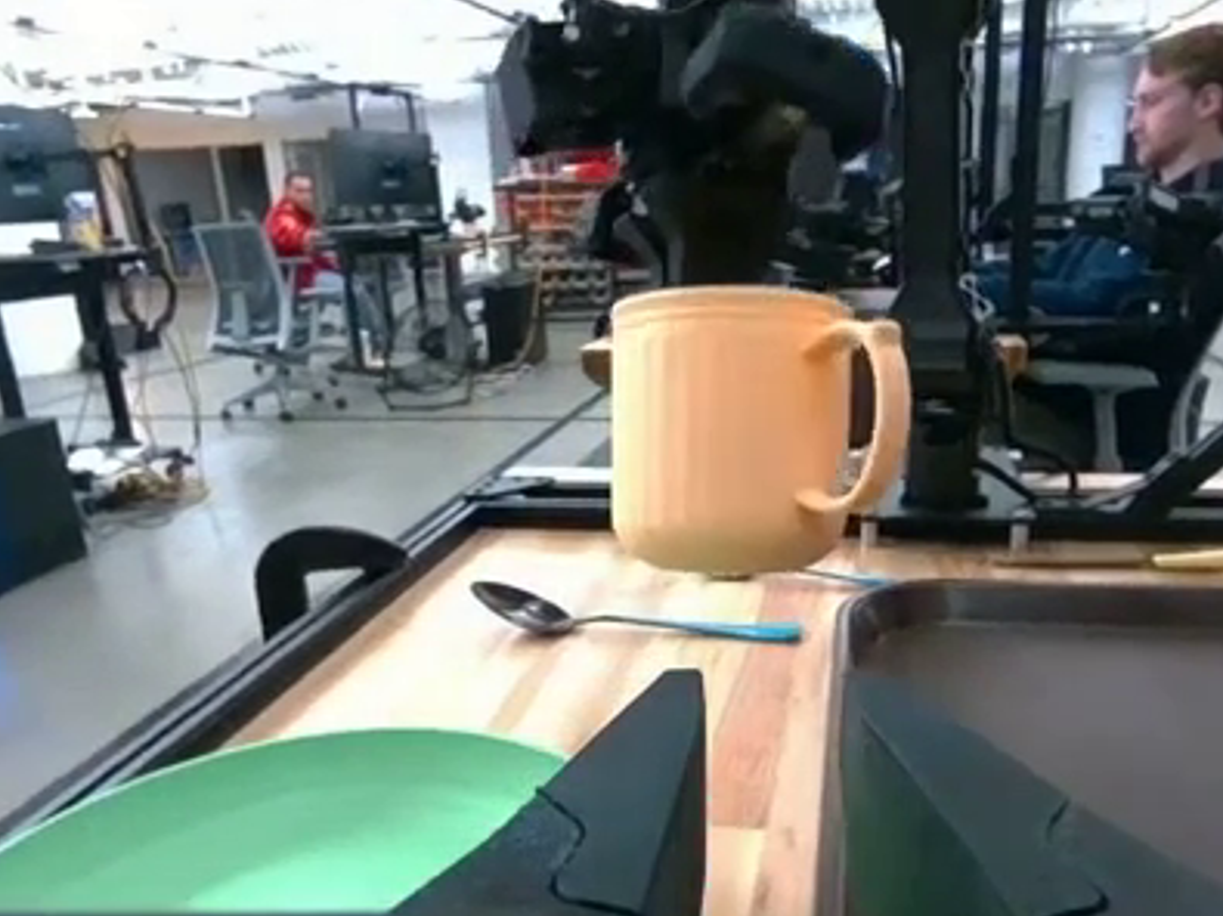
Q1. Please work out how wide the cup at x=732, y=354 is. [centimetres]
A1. 9.7 centimetres

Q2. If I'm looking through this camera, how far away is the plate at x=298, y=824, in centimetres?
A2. 40.6 centimetres

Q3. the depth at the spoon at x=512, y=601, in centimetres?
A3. 61.4 centimetres

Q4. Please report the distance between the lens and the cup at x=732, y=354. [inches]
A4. 12.4 inches

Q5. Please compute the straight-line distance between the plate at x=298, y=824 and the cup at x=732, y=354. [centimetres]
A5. 26.1 centimetres

